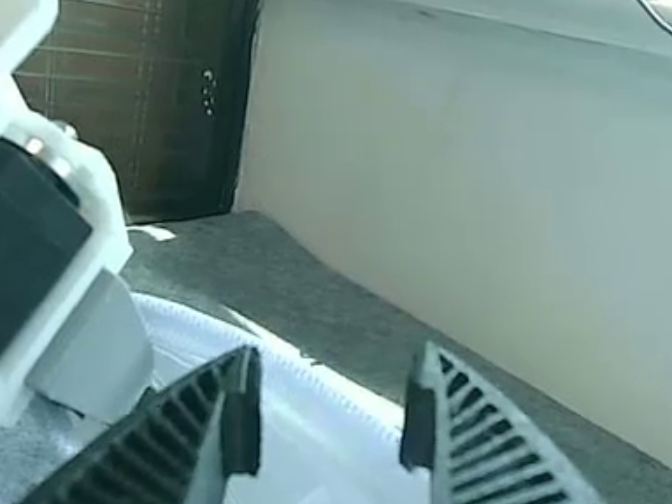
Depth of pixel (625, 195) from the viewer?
49.7 cm

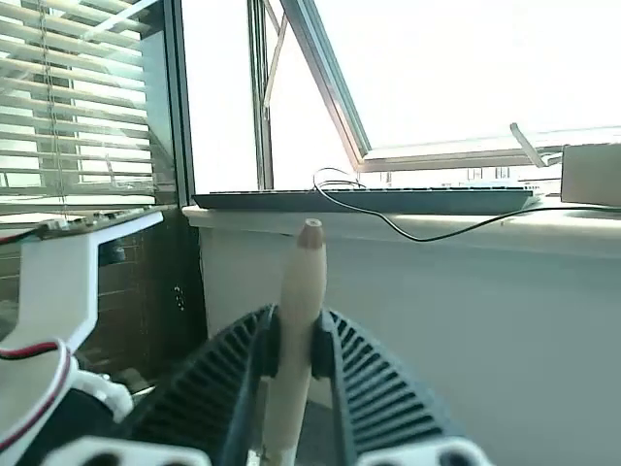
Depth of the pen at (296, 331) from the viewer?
12.0 cm

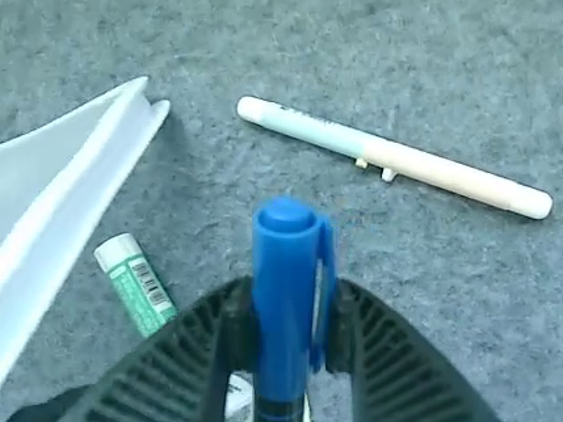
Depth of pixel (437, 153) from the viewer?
25.1 cm

